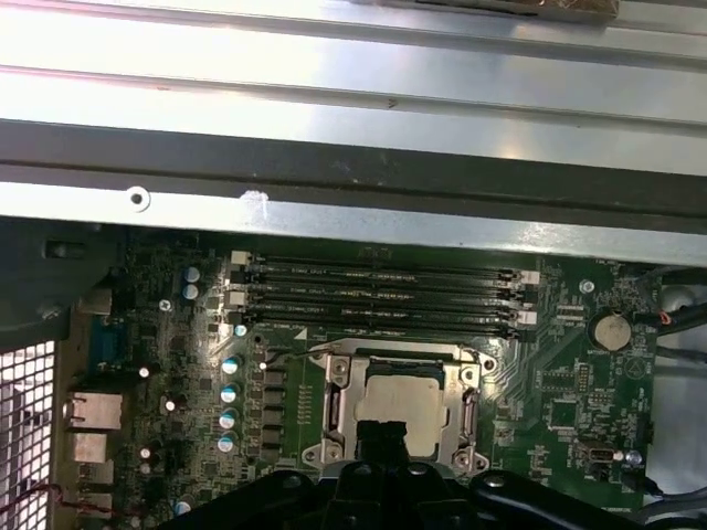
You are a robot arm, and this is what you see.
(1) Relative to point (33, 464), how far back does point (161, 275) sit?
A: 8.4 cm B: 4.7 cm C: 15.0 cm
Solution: B
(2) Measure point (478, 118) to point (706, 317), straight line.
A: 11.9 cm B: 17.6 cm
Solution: B
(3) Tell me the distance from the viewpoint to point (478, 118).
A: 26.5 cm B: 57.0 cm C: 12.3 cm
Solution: A
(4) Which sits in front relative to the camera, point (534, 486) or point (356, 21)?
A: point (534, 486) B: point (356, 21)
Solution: A
